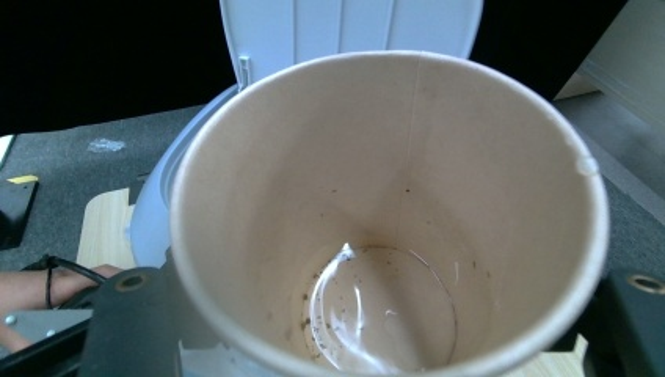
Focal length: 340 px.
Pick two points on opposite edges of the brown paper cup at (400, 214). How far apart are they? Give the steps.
True size: about 8.7 cm
Edge pixels: (171, 214), (607, 214)
Size in pixels = 607 - 171 = 436 px
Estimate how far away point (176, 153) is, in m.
0.23
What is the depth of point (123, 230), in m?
0.48
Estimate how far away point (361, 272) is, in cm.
16.7
